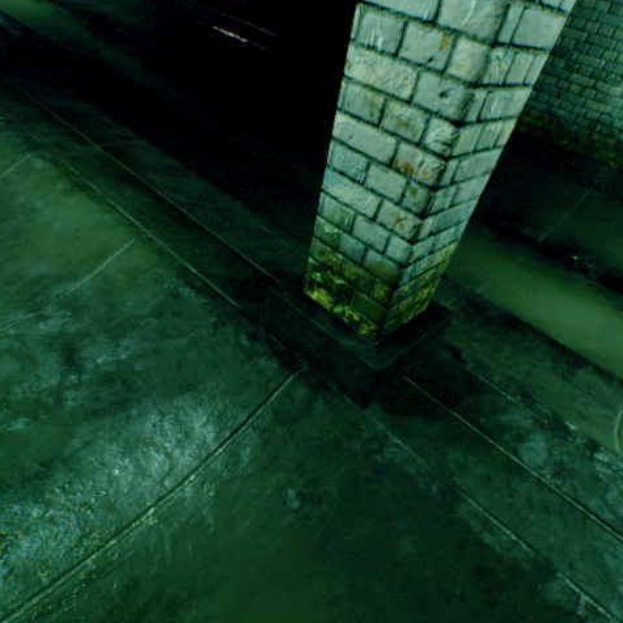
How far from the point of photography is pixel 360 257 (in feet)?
5.14

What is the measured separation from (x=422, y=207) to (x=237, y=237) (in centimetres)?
149

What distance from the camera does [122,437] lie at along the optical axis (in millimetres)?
1721

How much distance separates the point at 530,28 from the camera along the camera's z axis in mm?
1146

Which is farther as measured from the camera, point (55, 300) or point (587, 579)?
point (55, 300)

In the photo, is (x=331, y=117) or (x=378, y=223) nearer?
(x=378, y=223)

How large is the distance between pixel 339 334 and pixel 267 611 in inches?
39.3

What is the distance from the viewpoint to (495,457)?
1625 millimetres

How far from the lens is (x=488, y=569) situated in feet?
4.27

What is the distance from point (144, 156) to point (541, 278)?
3634 mm

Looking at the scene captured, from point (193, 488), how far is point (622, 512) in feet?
5.43

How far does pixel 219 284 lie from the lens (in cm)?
218

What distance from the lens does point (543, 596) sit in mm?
1238

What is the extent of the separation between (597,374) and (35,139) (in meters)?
4.22

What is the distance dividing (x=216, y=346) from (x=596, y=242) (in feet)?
14.7

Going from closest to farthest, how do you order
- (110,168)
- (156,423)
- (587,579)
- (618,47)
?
1. (587,579)
2. (156,423)
3. (110,168)
4. (618,47)

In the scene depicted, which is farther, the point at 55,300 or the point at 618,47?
the point at 618,47

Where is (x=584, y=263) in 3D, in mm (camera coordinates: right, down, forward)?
(2754, -469, 4184)

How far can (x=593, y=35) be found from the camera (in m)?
4.73

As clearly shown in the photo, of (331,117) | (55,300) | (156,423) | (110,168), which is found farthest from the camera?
(331,117)

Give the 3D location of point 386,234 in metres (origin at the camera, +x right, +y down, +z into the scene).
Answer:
(0.26, -0.26, 1.45)

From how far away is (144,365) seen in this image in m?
1.93

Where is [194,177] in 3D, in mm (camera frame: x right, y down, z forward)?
(-839, -954, 3122)
